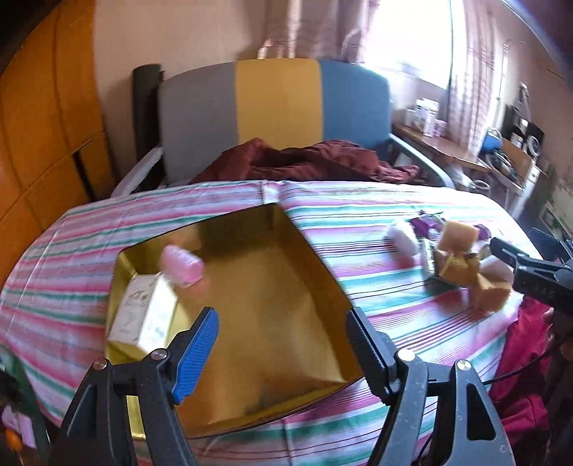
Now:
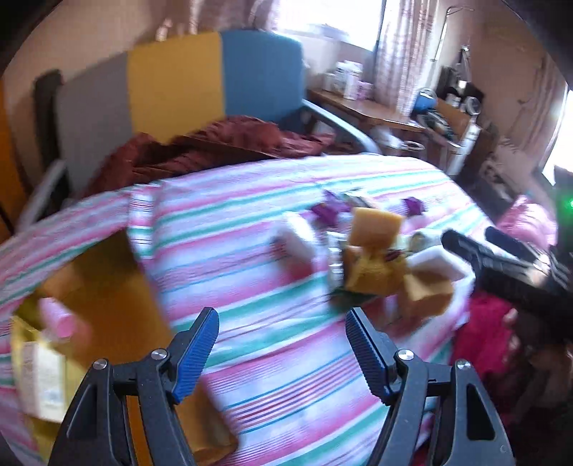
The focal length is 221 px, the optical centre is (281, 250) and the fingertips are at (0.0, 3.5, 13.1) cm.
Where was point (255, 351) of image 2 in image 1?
[376, 310]
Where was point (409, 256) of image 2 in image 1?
[481, 260]
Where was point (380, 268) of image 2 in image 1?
[462, 262]
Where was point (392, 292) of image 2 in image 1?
[467, 285]
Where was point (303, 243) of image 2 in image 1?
[408, 242]
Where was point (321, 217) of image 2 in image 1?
[417, 228]
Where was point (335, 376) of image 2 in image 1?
[429, 338]
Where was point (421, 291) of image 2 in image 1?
[488, 284]
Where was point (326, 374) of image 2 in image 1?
[423, 335]
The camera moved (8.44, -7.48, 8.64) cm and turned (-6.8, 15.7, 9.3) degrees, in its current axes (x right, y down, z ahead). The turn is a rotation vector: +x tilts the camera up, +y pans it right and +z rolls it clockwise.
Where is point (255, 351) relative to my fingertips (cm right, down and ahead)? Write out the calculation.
Match in image 1: (376, 310)
Lens distortion: small
Corrected for the turn = (376, 310) rotated by (6.8, -15.7, -9.3) degrees = (315, 269)
Shift in y = 269 − 351 = -82 px
Pixels from centre = 269 − 250 = 19 px
Depth = (focal length × move down − pixels from centre × move ahead) / shift = (221 × (-7.48) − 19 × 8.64) / (-82) = (-1653.08 − 164.16) / (-82) = -1817.24 / (-82) = 22.2 cm
Right of the camera ≈ -2.8 cm
Down from the camera ≈ 11.0 cm
Offset = (right, down, depth) − fingertips = (-2.8, 11.0, 22.2) − (0.0, 3.5, 13.1) = (-2.8, 7.5, 9.1) cm
Is that point where the fingertips would close? no
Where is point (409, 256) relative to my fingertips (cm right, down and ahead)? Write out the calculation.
Match in image 1: (481, 260)
Lens distortion: too large to triangulate
Depth ≈ 26.1 cm
Right of the camera ≈ 17.3 cm
Down from the camera ≈ 0.9 cm
Offset = (right, down, depth) − fingertips = (17.3, 0.9, 26.1) − (0.0, 3.5, 13.1) = (17.3, -2.6, 13.0) cm
Is that point where the fingertips would close? no
